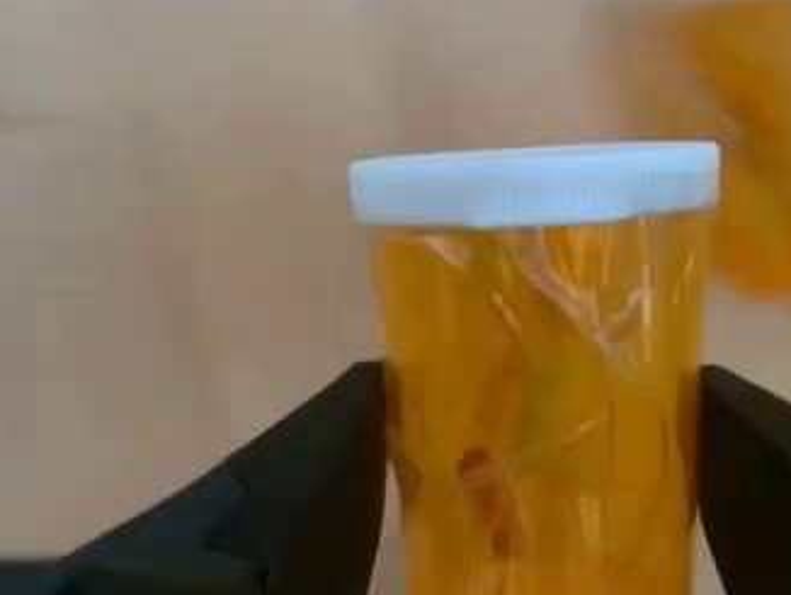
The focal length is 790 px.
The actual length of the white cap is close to 44 mm.
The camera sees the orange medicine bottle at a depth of 90 mm.
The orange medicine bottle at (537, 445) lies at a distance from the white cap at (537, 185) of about 30 mm.
